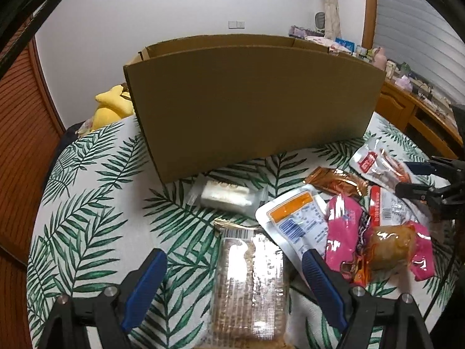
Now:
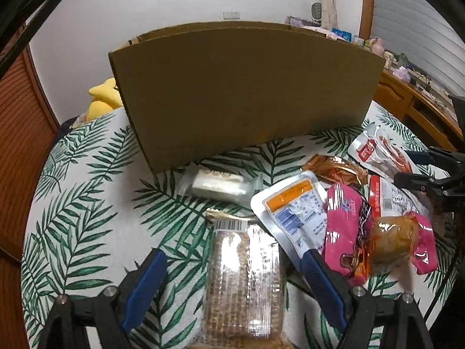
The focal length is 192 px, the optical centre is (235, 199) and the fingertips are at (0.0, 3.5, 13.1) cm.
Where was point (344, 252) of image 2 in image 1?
[344, 259]
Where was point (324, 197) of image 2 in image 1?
[324, 208]
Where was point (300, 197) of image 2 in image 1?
[301, 209]
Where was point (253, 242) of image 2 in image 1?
[258, 250]
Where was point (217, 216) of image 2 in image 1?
[225, 225]
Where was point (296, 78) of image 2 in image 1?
[299, 94]
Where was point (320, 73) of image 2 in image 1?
[322, 89]
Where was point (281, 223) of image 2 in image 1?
[285, 233]
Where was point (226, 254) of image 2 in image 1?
[233, 260]
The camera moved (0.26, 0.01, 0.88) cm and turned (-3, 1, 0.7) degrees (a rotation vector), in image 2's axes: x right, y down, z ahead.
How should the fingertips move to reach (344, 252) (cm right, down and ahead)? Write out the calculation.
Same point in image 1: (344, 259)
Lens distortion: too large to triangulate
Estimated depth ≈ 11.1 cm
Right of the camera ≈ 7.4 cm
Down from the camera ≈ 3.6 cm
From the fingertips = (right, down, depth) - fingertips = (7.4, 3.6, 11.1) - (0.0, 3.5, 13.1) = (7.4, 0.1, -2.0) cm
Between the fingers? no
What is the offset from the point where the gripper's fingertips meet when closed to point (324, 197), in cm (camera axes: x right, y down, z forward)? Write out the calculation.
Same point in image 1: (324, 208)
Lens distortion: small
With the camera's turn undone = (324, 208) rotated by (3, -1, -0.7) degrees = (320, 197)
Parallax in x = 320 - 324 = -4 px, too small to triangulate
Estimated depth ≈ 13.4 cm
Right of the camera ≈ 6.7 cm
Down from the camera ≈ -0.1 cm
From the fingertips = (right, down, depth) - fingertips = (6.7, -0.1, 13.4) - (0.0, 3.5, 13.1) = (6.7, -3.6, 0.3) cm
Between the fingers? no
